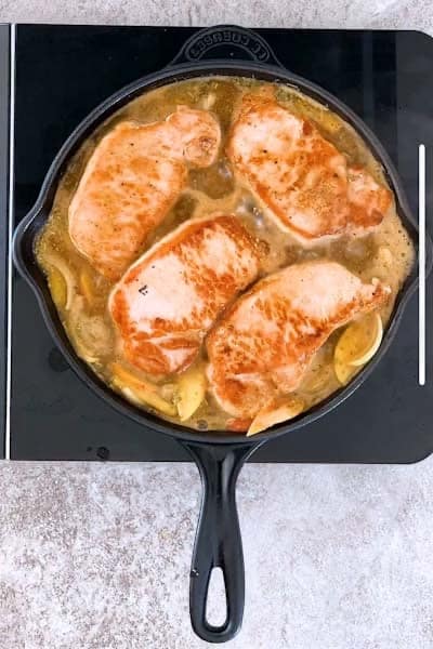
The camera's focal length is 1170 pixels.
measured depth of the seared pork chop seen at (x=283, y=332) - 77 centimetres
measured depth of the black skillet handle seen at (x=219, y=537) - 77 centimetres
measured depth of the point at (x=133, y=320) - 76 centimetres
measured depth of the point at (x=28, y=353) - 85 centimetres
measured depth of the point at (x=20, y=102) - 84 centimetres
measured depth of the point at (x=417, y=464) - 87 centimetres
